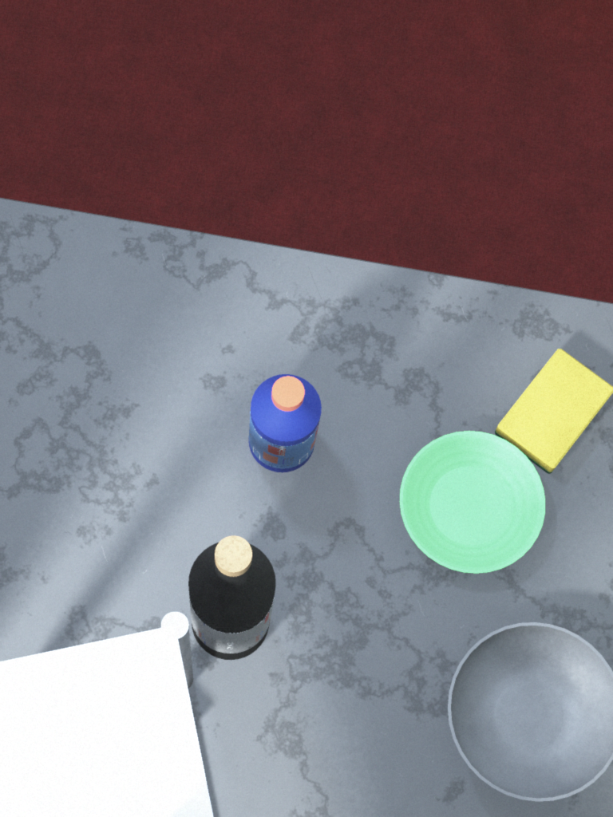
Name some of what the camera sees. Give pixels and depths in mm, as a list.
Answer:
- bowl (533, 712): 1607 mm
- plate (472, 502): 1667 mm

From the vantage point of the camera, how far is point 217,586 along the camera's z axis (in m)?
1.397

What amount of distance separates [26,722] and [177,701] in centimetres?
11.8

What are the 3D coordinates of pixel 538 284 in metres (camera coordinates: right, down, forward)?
(0.378, -0.202, 2.712)

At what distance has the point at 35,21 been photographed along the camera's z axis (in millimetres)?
2809

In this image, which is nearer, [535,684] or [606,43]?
[535,684]

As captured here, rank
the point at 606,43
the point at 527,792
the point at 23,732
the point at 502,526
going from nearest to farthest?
the point at 23,732 → the point at 527,792 → the point at 502,526 → the point at 606,43

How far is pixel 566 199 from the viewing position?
2760 millimetres

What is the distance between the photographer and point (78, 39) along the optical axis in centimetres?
280.3

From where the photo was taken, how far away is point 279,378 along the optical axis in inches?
60.32

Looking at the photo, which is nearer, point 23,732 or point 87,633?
point 23,732

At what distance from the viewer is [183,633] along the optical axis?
1322 mm

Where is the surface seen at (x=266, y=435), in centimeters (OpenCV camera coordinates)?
(-3.8, 2.5, 156.5)

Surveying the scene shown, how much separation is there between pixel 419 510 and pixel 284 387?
0.218 metres

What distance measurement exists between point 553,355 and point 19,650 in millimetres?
609

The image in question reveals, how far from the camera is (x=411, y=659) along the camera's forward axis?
5.315ft

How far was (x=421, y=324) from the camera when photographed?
1.726 m

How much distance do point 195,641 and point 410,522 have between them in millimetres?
241
